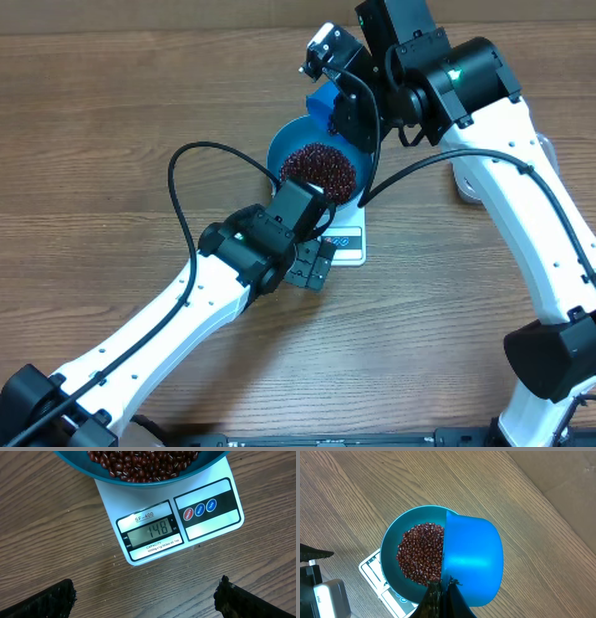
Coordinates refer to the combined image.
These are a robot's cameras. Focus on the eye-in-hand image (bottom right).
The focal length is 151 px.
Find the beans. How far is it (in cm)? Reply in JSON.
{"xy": [420, 553], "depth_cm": 29.8}
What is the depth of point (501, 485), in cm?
40.0
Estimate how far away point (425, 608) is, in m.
0.061
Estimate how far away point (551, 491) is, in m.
0.390
